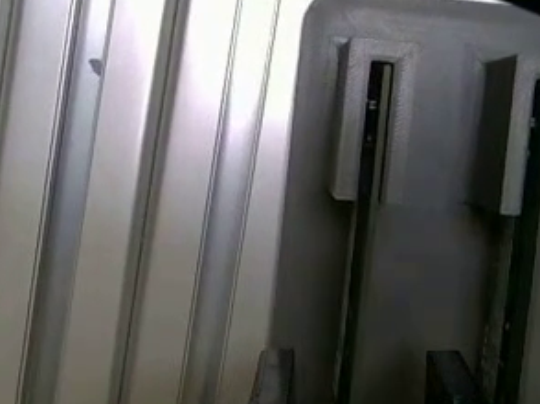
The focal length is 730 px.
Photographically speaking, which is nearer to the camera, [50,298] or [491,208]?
[491,208]

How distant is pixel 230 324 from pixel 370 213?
0.046 meters

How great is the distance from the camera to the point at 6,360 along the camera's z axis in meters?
0.187

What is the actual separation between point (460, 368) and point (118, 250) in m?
0.089

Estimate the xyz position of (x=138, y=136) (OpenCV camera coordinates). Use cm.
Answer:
(-3.3, -1.6, 18.3)

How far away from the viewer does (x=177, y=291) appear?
0.186 m

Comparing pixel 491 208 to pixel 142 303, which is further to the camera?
pixel 142 303

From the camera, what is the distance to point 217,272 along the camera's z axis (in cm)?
18.6

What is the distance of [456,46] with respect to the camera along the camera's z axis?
0.174m

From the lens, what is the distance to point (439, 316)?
0.586ft

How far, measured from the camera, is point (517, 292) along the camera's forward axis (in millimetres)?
165

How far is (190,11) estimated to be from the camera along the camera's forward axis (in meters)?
0.181

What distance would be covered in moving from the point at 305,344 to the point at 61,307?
0.205 ft

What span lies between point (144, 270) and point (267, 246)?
1.25 inches

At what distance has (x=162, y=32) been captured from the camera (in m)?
0.181

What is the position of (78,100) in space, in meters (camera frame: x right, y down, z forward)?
(-0.048, -0.026, 0.183)

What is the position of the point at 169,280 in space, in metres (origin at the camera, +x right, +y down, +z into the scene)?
(-0.025, 0.020, 0.186)

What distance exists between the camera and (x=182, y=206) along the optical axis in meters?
0.185

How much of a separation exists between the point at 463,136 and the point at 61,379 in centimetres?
11.8

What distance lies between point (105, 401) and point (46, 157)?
0.064 meters

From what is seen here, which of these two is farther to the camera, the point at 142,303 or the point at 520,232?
the point at 142,303
